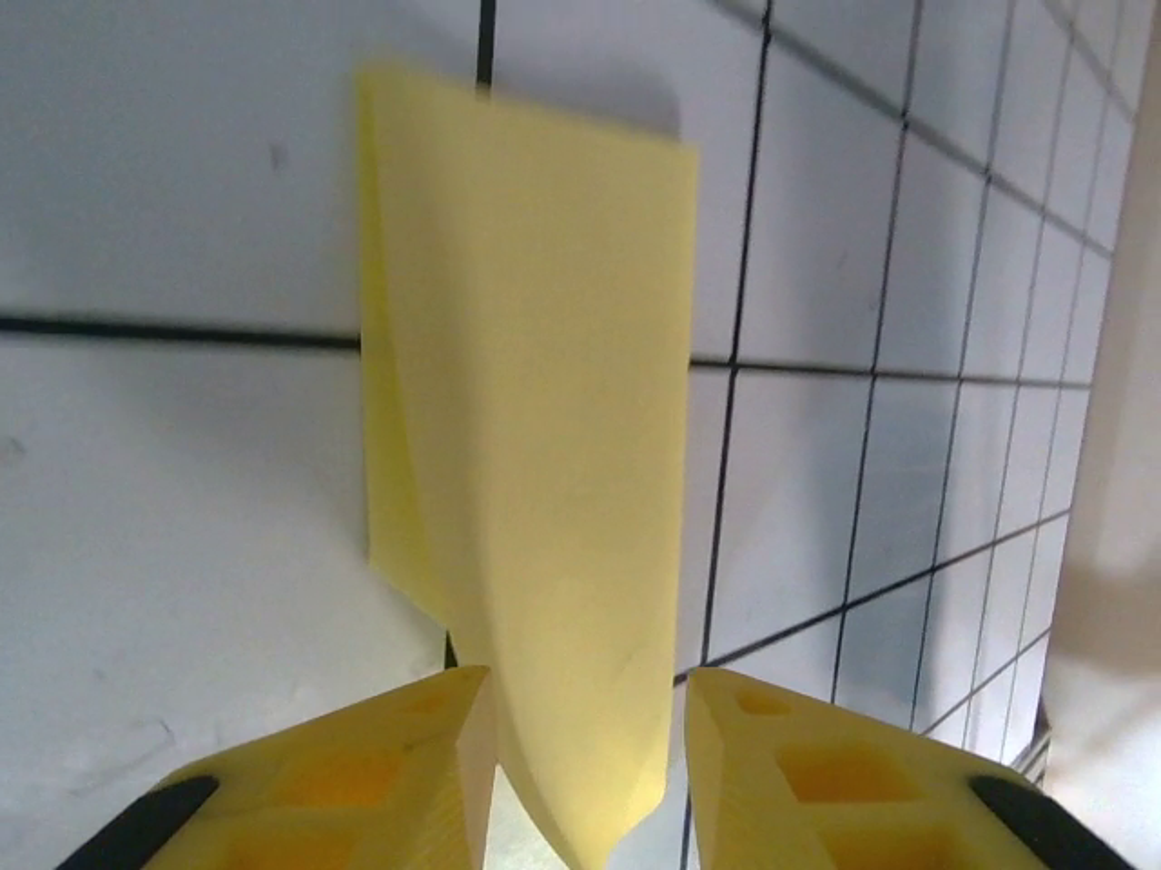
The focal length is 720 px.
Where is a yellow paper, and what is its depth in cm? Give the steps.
Position in the image: (530, 254)
Endpoints: (528, 106), (528, 811)
Apparent size = 811 - 106 = 705 px
Real size ≈ 17.2 cm
Distance from the camera = focal length × real size / apparent size = 720 × 17.2 / 705 = 17.6 cm
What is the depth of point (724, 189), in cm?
20.8
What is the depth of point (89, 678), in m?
0.115
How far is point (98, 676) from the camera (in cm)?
11.6
